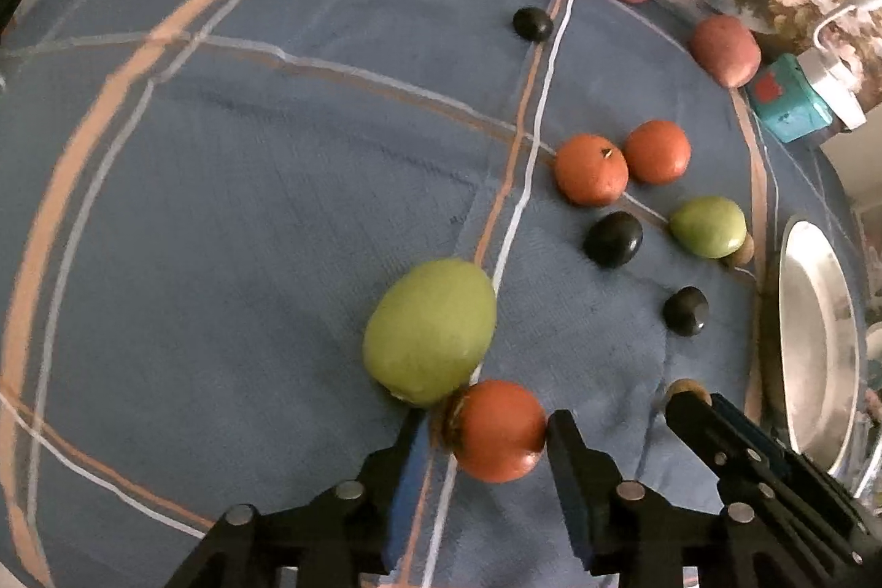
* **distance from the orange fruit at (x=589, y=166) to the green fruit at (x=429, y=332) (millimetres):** 105
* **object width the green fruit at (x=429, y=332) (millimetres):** 37
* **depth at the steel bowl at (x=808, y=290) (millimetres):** 271
